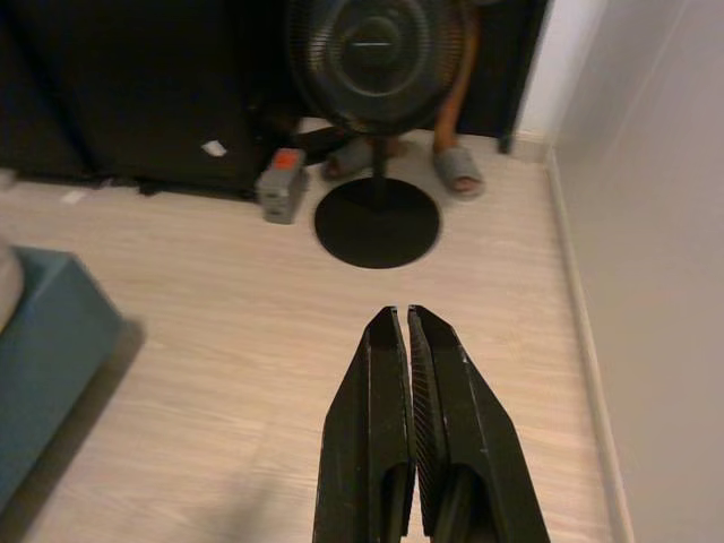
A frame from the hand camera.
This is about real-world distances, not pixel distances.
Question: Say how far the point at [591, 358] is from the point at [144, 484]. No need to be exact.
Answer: about 808 mm

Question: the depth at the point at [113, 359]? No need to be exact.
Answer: about 910 mm

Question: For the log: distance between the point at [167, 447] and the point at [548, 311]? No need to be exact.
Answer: about 788 mm

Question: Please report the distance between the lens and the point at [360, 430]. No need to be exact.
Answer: about 70 mm

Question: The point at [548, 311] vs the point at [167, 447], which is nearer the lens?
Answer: the point at [167, 447]

